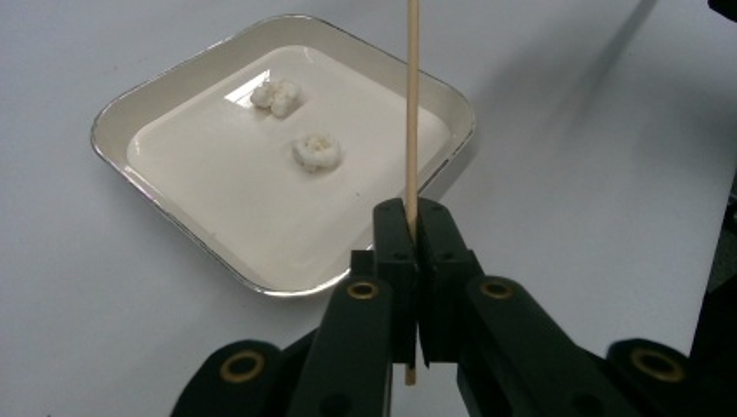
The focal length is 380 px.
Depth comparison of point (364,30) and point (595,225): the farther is point (364,30).
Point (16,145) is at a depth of 19.1cm.
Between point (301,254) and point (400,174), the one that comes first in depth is point (301,254).
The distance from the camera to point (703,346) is 16.1cm.
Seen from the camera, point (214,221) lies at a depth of 17.3cm.
